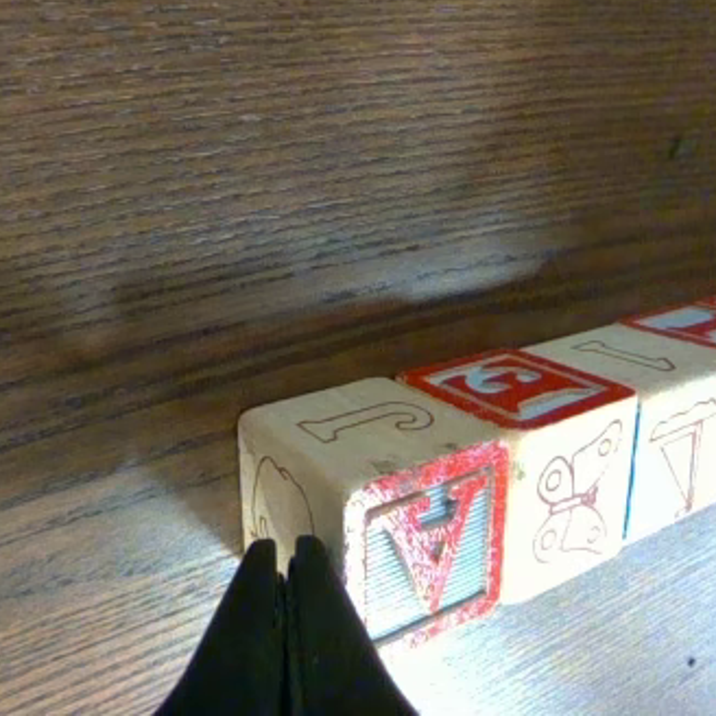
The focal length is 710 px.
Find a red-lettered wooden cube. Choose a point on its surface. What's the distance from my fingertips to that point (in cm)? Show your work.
Where the fingertips would meet: pixel (286, 575), depth: about 9.5 cm
Red-lettered wooden cube: pixel (559, 411), depth: about 11.0 cm
Forward = object depth - fingertip depth = 11.0 - 9.5 = 1.5 cm
Right of the fingertips: about 4.2 cm
Down from the fingertips: about -2.0 cm
Straight-line distance = sqrt(forward^2 + right^2 + down^2) = sqrt(1.5^2 + 4.2^2 + (-2.0)^2) = 4.9 cm
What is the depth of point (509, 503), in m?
0.104
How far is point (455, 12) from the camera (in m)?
0.118
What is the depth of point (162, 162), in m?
0.100
